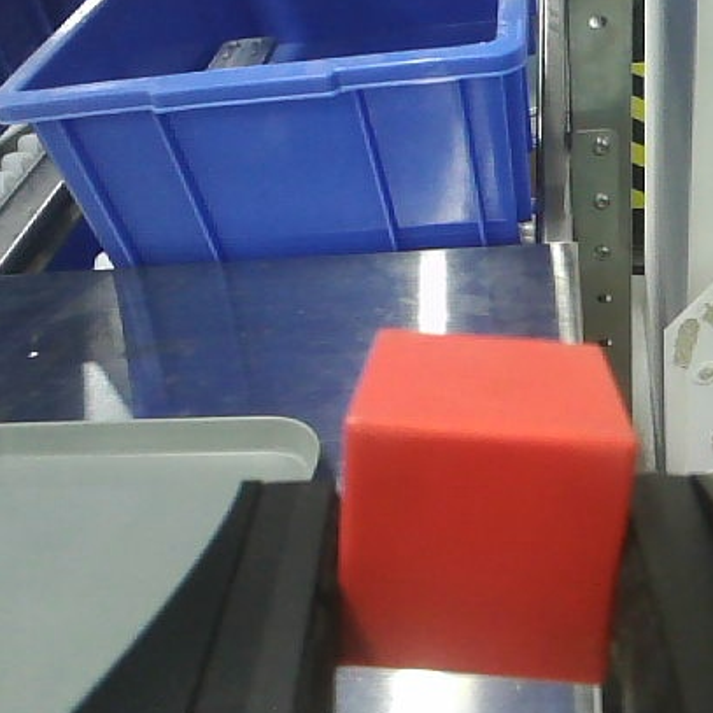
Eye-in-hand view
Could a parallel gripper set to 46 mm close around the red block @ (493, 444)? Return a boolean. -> True
